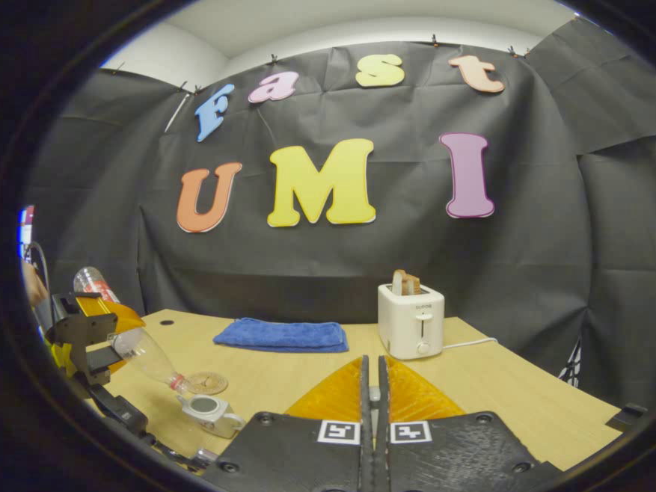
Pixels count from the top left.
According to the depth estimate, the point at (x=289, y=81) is 86.2 cm from the camera.
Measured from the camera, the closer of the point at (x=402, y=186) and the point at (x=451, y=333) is the point at (x=451, y=333).
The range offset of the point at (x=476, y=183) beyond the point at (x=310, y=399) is 48.3 cm.
